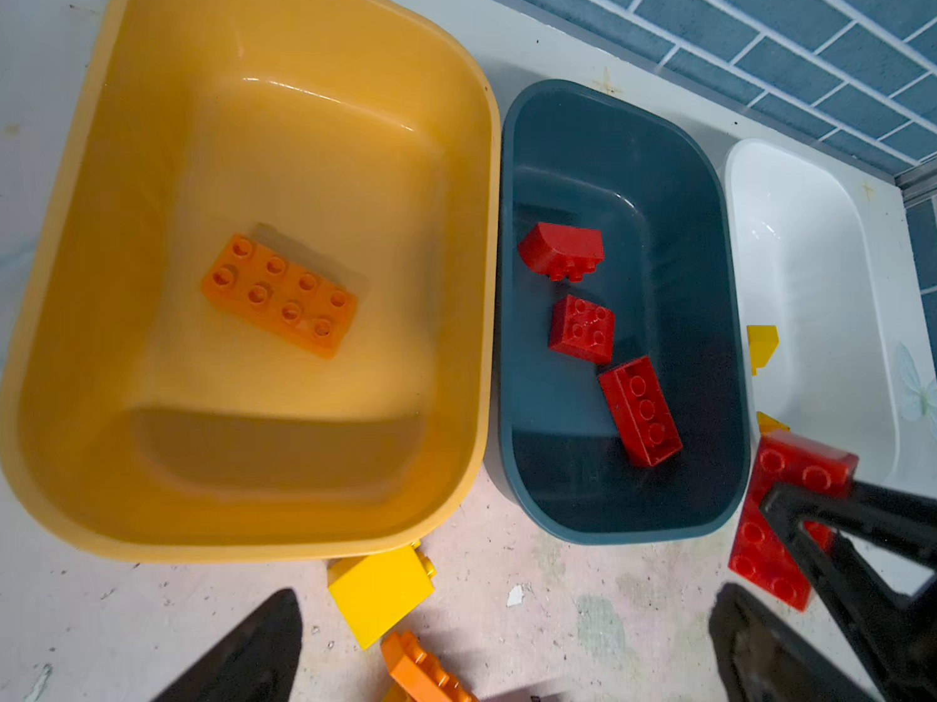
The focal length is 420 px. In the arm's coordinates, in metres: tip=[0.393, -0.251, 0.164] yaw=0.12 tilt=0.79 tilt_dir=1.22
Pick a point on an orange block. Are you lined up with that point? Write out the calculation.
Orange block: at (255, 286)
Where the gripper would land if it went straight down: (412, 539)
Error right in the image ≈ -0.071 m
Error up in the image ≈ 0.106 m
Image right, in the arm's axes = (cos(yaw), sin(yaw)) = (cos(0.12), sin(0.12)) = (0.993, 0.120)
Image up, in the arm's axes = (-sin(yaw), cos(yaw)) = (-0.120, 0.993)
Move = error right · image right + error up · image up = -0.071 · (0.993, 0.120) + 0.106 · (-0.120, 0.993) = (-0.083, 0.097) m
Goal = tip + move = (0.393, -0.251) + (-0.083, 0.097) = (0.310, -0.154) m
Distance to move = √((-0.083)² + 0.097²) = 0.128 m
Lined up (within 0.02 m)? 0.128 ≥ 0.02, so no
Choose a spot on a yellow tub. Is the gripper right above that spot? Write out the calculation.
Yellow tub: at (285, 111)
Where the gripper would land if it went straight down: (412, 539)
Error right in the image ≈ -0.069 m
Error up in the image ≈ 0.213 m
Image right, in the arm's axes = (cos(yaw), sin(yaw)) = (cos(0.12), sin(0.12)) = (0.993, 0.120)
Image up, in the arm's axes = (-sin(yaw), cos(yaw)) = (-0.120, 0.993)
Move = error right · image right + error up · image up = -0.069 · (0.993, 0.120) + 0.213 · (-0.120, 0.993) = (-0.094, 0.203) m
Goal = tip + move = (0.393, -0.251) + (-0.094, 0.203) = (0.299, -0.048) m
Distance to move = √((-0.094)² + 0.203²) = 0.224 m
Lined up (within 0.02 m)? 0.224 ≥ 0.02, so no
